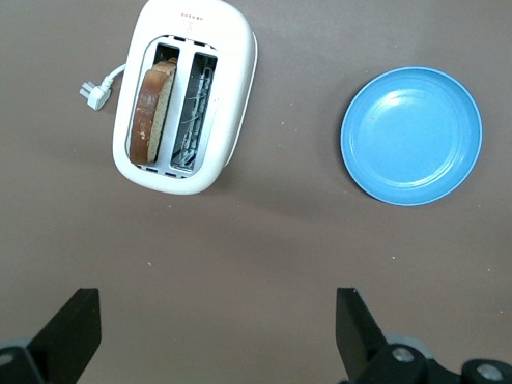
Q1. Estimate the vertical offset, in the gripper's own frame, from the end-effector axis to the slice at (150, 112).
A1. It's 7.4 centimeters up in the gripper's frame.

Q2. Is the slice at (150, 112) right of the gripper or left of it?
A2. Left, I think.

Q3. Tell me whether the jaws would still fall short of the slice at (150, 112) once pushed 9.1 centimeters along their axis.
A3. yes

